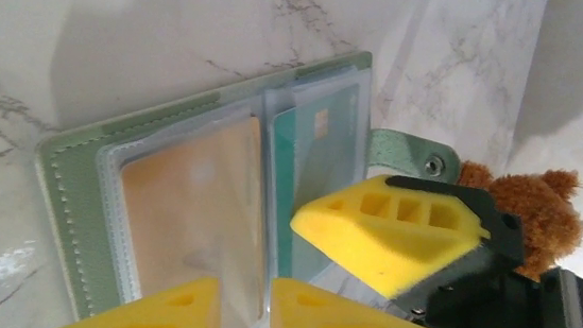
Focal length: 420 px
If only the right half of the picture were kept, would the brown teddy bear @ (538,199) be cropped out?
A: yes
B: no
B
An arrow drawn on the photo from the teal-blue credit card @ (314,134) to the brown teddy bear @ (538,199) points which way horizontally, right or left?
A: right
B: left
A
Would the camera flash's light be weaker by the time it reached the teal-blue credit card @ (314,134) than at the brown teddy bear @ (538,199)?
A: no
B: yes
A
